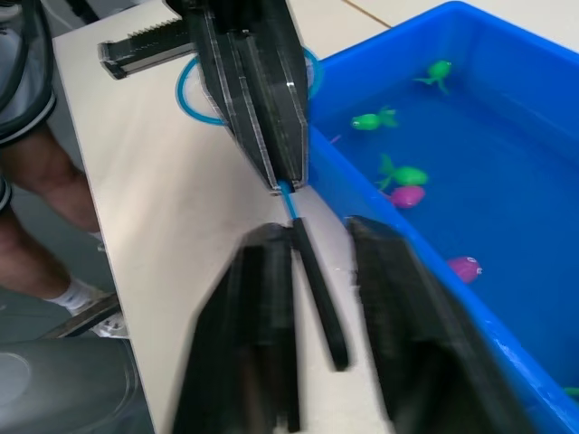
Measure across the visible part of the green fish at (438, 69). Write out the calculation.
Real size ≈ 2.1 cm
Edge pixels: (432, 83), (442, 61)
Size in pixels = √((442 − 432)² + (83 − 61)²) = 24 px
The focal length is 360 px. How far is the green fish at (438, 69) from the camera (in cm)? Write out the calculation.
Depth = focal length × real size ÷ size in pixels = 360 × 2.1 ÷ 24 = 31.5 cm
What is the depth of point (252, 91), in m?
0.109
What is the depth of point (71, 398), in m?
0.309
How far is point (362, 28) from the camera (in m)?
0.391
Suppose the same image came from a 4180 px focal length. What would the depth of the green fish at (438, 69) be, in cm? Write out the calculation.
Depth = focal length × real size ÷ size in pixels = 4180 × 2.1 ÷ 24 = 365.8 cm
